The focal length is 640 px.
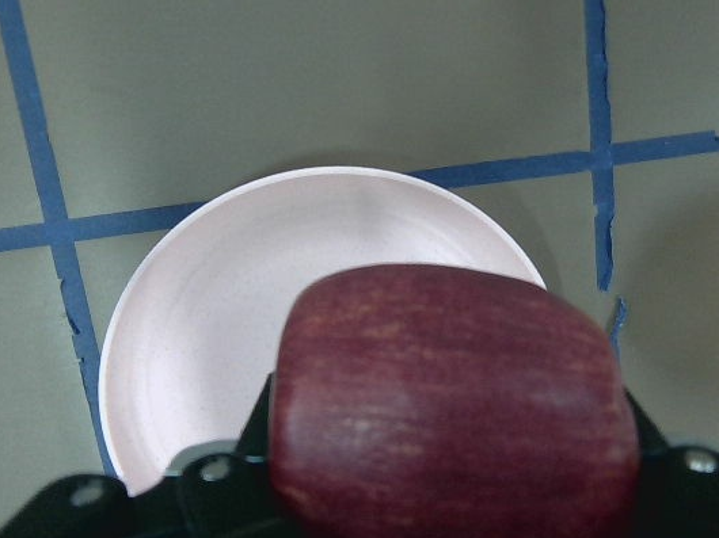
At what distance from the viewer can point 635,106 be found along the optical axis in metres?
0.277

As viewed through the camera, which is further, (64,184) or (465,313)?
(64,184)

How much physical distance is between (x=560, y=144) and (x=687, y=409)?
0.498 feet

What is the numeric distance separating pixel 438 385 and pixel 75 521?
2.37 inches

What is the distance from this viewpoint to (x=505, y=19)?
0.266 meters

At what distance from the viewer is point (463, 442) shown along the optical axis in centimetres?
10.7

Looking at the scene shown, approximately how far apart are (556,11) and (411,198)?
104 millimetres

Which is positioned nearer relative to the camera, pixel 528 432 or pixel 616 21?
pixel 528 432

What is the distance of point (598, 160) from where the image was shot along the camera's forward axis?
0.282 m

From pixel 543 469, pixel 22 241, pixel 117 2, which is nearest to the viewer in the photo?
pixel 543 469

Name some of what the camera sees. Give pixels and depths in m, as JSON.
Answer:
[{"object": "plate", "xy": [221, 317], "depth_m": 0.287}]

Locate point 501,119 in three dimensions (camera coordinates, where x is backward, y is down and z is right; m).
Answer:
(-0.276, -0.066, 0.063)

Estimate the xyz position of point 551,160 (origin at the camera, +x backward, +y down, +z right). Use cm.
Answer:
(-28.1, -4.9, 8.7)

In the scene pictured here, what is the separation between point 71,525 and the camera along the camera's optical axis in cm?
9.8

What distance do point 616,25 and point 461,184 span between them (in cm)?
9.7

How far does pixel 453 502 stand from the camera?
10.5cm

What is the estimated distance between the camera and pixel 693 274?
29.7cm

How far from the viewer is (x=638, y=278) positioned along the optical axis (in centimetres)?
29.7
